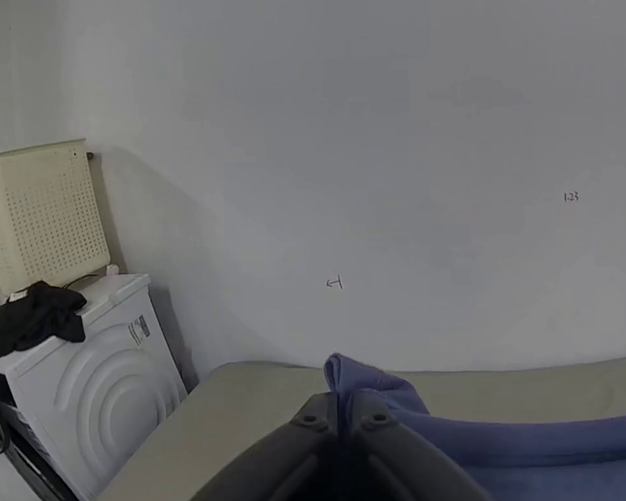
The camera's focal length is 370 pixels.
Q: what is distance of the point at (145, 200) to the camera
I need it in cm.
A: 116.1
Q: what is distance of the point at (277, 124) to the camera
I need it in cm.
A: 92.3
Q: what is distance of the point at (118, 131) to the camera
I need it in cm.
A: 111.5
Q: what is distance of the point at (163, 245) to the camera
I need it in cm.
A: 119.3
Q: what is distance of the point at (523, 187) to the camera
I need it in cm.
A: 76.4
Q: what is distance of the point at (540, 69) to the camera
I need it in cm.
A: 66.3
